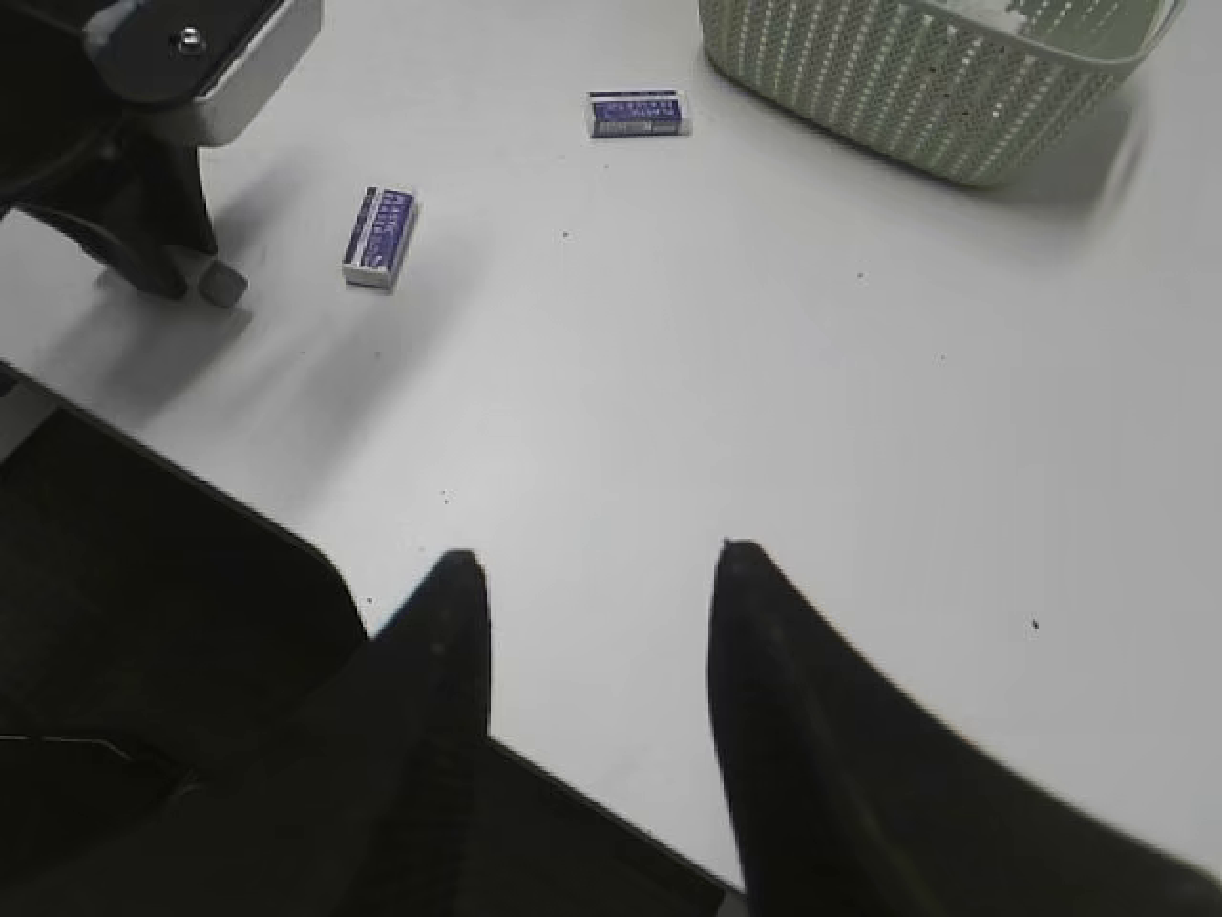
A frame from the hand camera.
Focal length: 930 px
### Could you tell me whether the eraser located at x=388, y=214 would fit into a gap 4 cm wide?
yes

